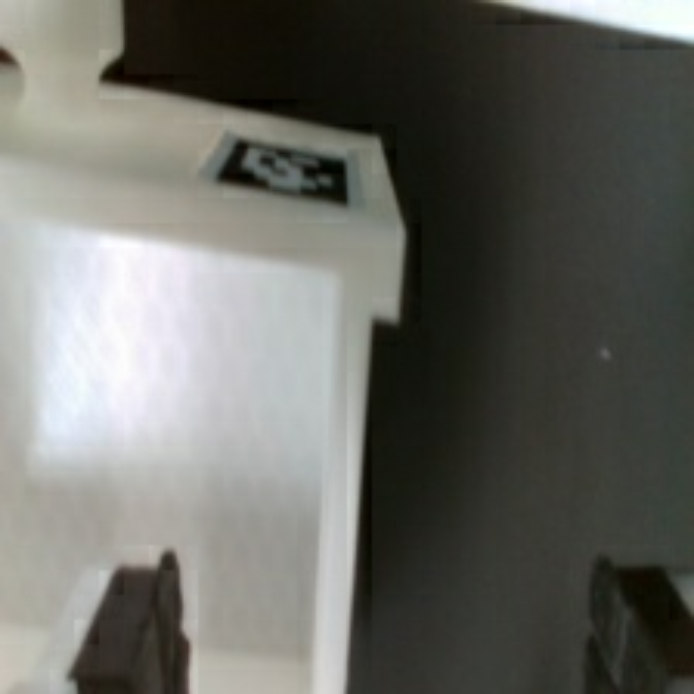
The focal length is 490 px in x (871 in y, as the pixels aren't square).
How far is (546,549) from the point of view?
13.3cm

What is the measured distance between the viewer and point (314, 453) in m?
0.122

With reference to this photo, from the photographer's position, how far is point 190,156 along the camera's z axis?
7.6 centimetres

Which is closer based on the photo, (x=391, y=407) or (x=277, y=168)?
(x=277, y=168)

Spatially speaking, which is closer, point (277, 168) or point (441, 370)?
point (277, 168)

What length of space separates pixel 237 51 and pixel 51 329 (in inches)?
2.22

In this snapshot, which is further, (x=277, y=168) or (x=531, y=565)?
(x=531, y=565)

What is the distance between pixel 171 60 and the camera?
0.104m

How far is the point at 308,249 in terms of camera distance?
0.068m

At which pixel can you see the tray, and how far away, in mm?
(187,342), 115 mm

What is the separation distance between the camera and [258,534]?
126 millimetres

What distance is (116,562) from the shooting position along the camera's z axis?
0.416 ft

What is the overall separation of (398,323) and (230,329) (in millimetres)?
40

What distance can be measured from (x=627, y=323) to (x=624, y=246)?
0.45 inches

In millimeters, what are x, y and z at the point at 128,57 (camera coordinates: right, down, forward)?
(-47, -34, 103)

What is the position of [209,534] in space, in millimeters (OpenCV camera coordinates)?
(-37, 28, 126)

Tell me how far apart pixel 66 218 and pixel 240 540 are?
0.073 meters

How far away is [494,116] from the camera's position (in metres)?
0.108
